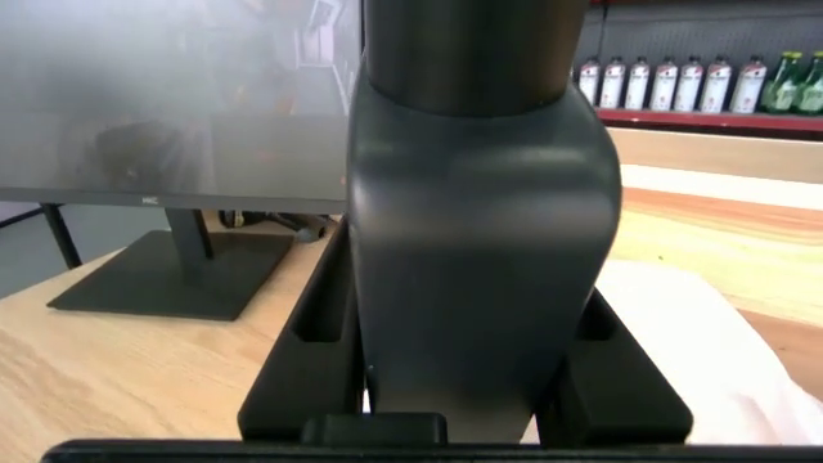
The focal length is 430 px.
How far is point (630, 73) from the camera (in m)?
1.62
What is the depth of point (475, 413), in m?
0.09
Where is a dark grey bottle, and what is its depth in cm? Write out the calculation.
Position in the image: (484, 167)
Edges: (350, 221), (617, 221)
Size in the image = 617 - 350 = 267 px
Actual size ~ 3.5 cm
Distance = focal length * actual size / size in the image = 430 * 3.5 / 267 = 5.6 cm
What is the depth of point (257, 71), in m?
0.43
